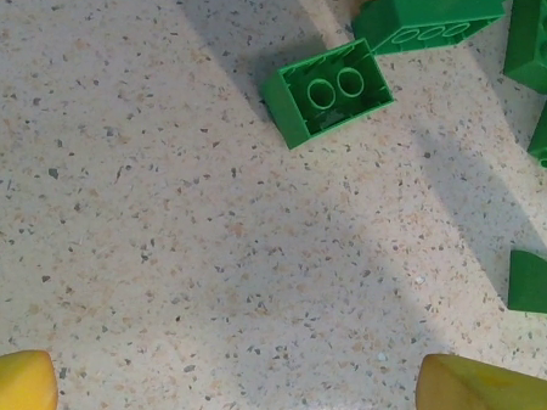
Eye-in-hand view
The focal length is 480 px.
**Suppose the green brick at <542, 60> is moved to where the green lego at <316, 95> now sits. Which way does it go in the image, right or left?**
Left

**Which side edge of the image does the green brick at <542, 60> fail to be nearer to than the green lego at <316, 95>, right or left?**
Left

